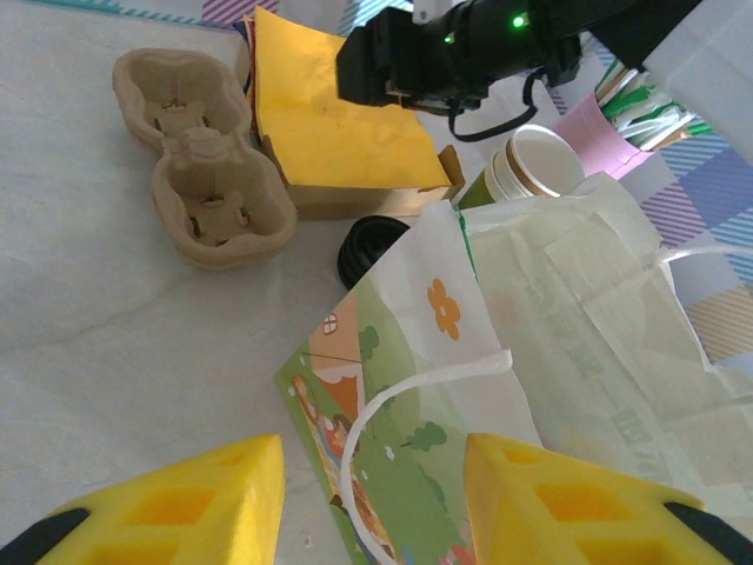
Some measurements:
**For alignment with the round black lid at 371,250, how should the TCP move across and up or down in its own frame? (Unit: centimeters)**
0.1 right / 9.6 down

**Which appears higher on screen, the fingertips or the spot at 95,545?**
The fingertips

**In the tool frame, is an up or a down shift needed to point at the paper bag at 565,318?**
down

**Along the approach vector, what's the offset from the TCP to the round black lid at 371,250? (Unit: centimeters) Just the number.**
35.2

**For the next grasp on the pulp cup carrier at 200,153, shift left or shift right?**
left

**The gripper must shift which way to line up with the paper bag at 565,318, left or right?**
right

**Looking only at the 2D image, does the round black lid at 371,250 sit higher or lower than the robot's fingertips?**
Higher

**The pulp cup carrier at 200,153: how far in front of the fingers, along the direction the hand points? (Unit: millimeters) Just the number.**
324

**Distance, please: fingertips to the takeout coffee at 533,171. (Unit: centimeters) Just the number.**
38.8

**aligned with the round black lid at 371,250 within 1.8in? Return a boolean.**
False

